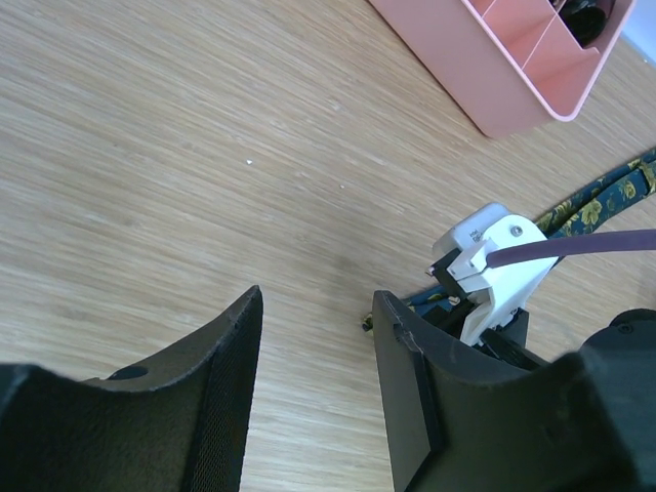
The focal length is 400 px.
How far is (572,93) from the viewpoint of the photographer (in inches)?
14.99

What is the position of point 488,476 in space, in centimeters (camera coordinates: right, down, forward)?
(2.3, 3.3, 5.7)

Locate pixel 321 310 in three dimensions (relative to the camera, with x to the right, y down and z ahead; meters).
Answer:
(-0.006, 0.051, 0.330)

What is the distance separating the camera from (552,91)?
40.9cm

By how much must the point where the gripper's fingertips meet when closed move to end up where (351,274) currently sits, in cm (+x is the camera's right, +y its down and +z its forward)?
(2.2, 0.4, 19.5)

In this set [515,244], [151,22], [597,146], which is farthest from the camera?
[597,146]

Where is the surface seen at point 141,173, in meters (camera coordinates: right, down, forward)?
(-0.132, -0.052, 0.282)

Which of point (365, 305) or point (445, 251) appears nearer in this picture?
point (445, 251)

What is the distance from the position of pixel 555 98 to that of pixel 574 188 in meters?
0.138

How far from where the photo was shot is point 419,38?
374 mm

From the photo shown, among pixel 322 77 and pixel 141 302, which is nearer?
pixel 141 302

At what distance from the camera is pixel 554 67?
42.5cm

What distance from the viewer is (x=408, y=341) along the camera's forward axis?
0.096m

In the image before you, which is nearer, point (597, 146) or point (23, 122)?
point (23, 122)

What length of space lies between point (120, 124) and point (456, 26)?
0.282 meters

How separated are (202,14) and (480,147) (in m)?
0.292

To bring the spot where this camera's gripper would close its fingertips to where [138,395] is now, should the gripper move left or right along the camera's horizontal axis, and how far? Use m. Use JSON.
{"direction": "left", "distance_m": 0.020}

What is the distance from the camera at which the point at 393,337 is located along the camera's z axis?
0.108m

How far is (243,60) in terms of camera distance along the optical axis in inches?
12.64

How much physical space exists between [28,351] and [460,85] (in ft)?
1.346

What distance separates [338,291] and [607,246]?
0.207m

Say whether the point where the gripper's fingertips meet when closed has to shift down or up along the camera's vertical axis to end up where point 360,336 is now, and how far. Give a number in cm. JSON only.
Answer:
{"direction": "down", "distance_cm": 5.7}

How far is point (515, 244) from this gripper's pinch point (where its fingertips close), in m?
0.111

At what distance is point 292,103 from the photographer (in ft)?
1.103

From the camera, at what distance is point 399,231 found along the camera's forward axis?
370 mm

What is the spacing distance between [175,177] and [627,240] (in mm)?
271

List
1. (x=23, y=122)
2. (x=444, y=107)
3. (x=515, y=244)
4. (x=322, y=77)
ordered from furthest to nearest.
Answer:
1. (x=444, y=107)
2. (x=322, y=77)
3. (x=23, y=122)
4. (x=515, y=244)
